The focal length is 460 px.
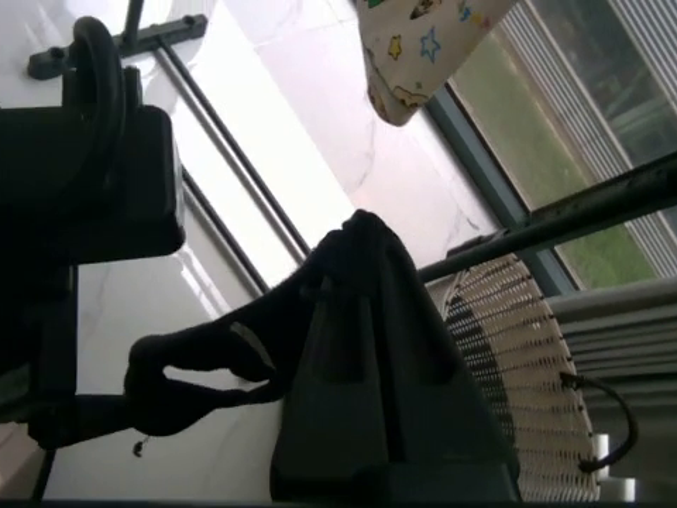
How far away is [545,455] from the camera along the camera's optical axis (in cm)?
78.9

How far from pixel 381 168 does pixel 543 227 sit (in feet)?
2.499

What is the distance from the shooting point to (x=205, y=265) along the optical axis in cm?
94.8

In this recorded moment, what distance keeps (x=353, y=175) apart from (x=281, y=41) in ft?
1.342

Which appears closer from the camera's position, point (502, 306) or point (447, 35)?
point (447, 35)

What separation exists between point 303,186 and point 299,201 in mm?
42

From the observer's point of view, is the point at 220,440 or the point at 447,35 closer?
the point at 447,35

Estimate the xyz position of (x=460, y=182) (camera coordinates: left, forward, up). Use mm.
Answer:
(-378, 1441, 222)

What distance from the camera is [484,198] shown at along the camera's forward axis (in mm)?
1473

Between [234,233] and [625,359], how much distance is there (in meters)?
1.012

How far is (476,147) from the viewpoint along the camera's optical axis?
4.733 ft

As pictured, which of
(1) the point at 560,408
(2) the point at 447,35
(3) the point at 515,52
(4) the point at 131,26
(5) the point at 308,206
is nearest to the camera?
(2) the point at 447,35

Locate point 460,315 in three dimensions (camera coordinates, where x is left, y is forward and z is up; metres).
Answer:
(-0.237, 0.903, -0.119)

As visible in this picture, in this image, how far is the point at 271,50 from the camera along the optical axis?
47.23 inches

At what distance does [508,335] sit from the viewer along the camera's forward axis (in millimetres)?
844

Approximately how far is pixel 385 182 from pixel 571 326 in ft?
2.081

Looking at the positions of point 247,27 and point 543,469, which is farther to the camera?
point 247,27

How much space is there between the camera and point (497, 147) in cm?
145.6

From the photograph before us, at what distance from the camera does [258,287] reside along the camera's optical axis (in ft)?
3.231

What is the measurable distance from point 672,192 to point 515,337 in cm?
42.8

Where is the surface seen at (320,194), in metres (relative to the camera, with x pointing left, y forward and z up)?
(0.045, 1.154, 0.151)

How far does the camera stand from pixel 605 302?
1183 mm

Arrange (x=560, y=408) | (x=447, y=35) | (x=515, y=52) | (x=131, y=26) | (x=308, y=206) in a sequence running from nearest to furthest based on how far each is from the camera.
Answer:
(x=447, y=35)
(x=560, y=408)
(x=131, y=26)
(x=308, y=206)
(x=515, y=52)
